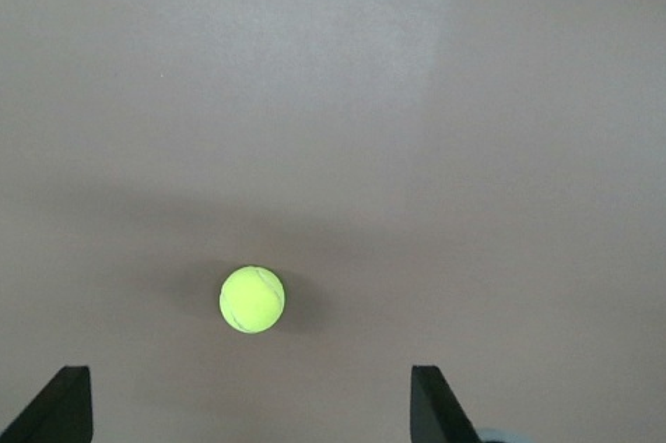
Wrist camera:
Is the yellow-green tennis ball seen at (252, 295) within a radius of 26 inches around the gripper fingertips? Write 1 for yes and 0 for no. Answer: 1
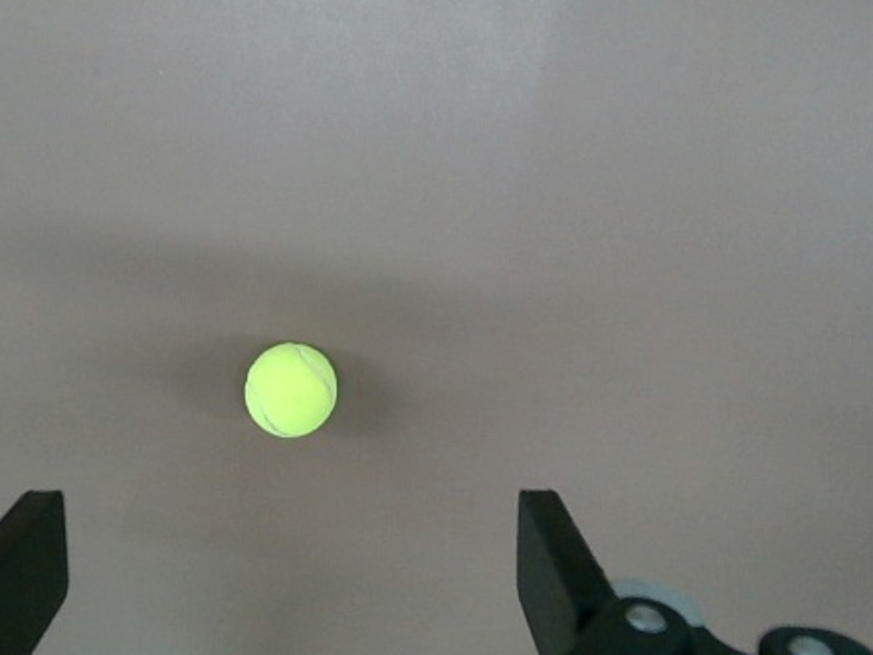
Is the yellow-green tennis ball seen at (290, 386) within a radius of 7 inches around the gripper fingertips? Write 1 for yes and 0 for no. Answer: 0
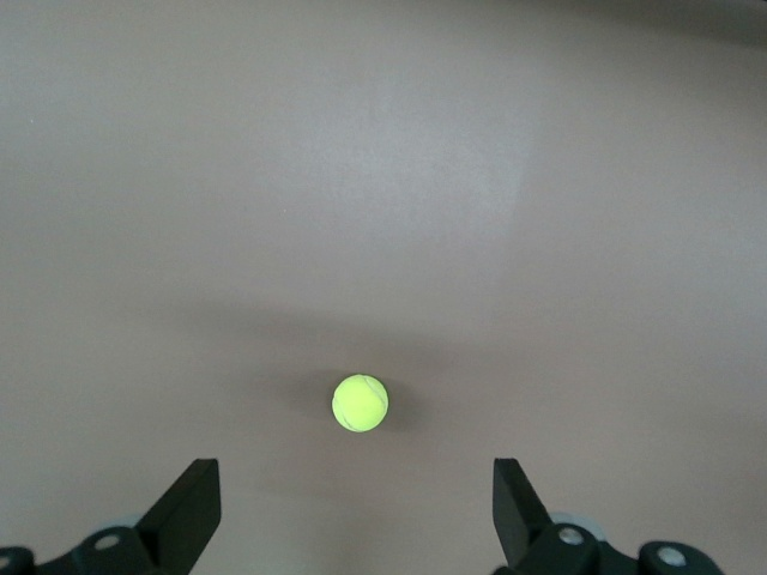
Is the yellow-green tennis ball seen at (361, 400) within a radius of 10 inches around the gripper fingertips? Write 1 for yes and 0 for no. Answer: 0
